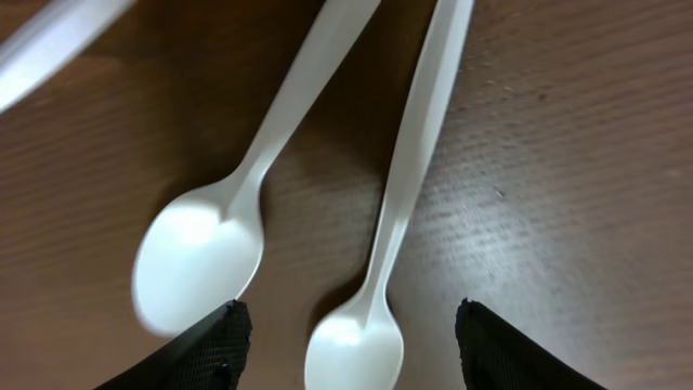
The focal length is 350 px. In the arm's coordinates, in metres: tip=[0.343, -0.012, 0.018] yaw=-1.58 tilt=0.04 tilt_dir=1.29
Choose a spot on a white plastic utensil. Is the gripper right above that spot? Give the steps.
White plastic utensil: at (73, 21)
Going straight down, the gripper lands at: (350, 250)
Offset right in the picture ≈ -0.075 m
Offset up in the picture ≈ 0.072 m
Picture right, in the arm's axes = (cos(yaw), sin(yaw)) = (cos(-1.58), sin(-1.58)) = (-0.009, -1.000)
Picture up, in the arm's axes = (-sin(yaw), cos(yaw)) = (1.000, -0.009)
Move = offset right × picture right + offset up × picture up = -0.075 × (-0.009, -1.000) + 0.072 × (1.000, -0.009) = (0.073, 0.074) m
Goal = tip + move = (0.343, -0.012) + (0.073, 0.074) = (0.416, 0.062) m
Length of the move = √(0.073² + 0.074²) = 0.104 m
Lined up (within 0.02 m)? 0.104 ≥ 0.02, so no
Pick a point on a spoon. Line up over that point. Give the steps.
Spoon: at (203, 243)
Going straight down, the gripper lands at: (350, 250)
Offset right in the picture ≈ -0.048 m
Offset up in the picture ≈ 0.008 m
Picture right, in the arm's axes = (cos(yaw), sin(yaw)) = (cos(-1.58), sin(-1.58)) = (-0.009, -1.000)
Picture up, in the arm's axes = (-sin(yaw), cos(yaw)) = (1.000, -0.009)
Move = offset right × picture right + offset up × picture up = -0.048 × (-0.009, -1.000) + 0.008 × (1.000, -0.009) = (0.008, 0.048) m
Goal = tip + move = (0.343, -0.012) + (0.008, 0.048) = (0.351, 0.036) m
Length of the move = √(0.008² + 0.048²) = 0.049 m
Lined up to begin with (within 0.02 m)? 0.049 ≥ 0.02, so no
